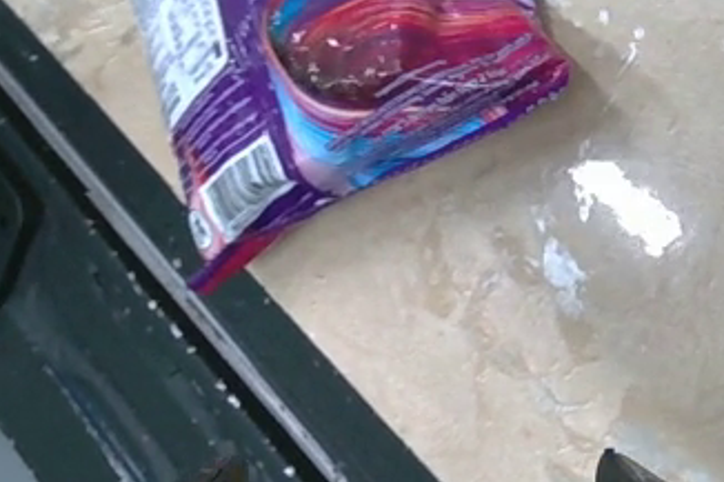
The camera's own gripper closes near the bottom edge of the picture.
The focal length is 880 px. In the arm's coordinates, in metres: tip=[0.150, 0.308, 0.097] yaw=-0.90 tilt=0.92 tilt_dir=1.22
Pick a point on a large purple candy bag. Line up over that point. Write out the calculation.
Large purple candy bag: pixel (336, 9)
Spot straight below the gripper: (619, 400)
Gap right in the picture ≈ -0.057 m
Gap up in the picture ≈ 0.095 m
Picture right, in the arm's axes = (cos(yaw), sin(yaw)) = (cos(-0.90), sin(-0.90)) = (0.622, -0.783)
Picture up, in the arm's axes = (-sin(yaw), cos(yaw)) = (0.783, 0.622)
Move = gap right * picture right + gap up * picture up = -0.057 * (0.622, -0.783) + 0.095 * (0.783, 0.622) = (0.039, 0.104) m
Goal = tip + move = (0.150, 0.308) + (0.039, 0.104) = (0.189, 0.412) m
Length of the move = sqrt(0.039^2 + 0.104^2) = 0.111 m
Lined up already (within 0.02 m)? 0.111 >= 0.02, so no
